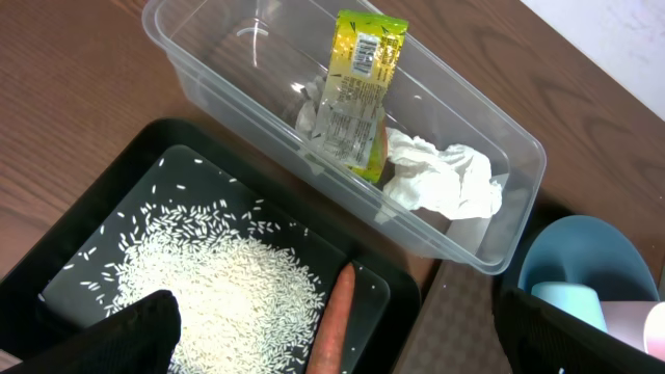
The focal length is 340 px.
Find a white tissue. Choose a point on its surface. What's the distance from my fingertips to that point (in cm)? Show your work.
Where the fingertips would meet: at (332, 306), depth ≈ 9.5 cm
White tissue: at (440, 182), depth ≈ 30.5 cm
Ahead = object depth - fingertip depth = 30.5 - 9.5 = 21.0 cm
Right of the fingertips ≈ 9.5 cm
Down from the fingertips ≈ -3.8 cm
Distance = √(ahead² + right² + down²) = √(21.0² + 9.5² + (-3.8)²) = 23.4 cm
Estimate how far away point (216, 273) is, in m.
0.282
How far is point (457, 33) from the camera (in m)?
0.422
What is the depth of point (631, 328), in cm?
31.4
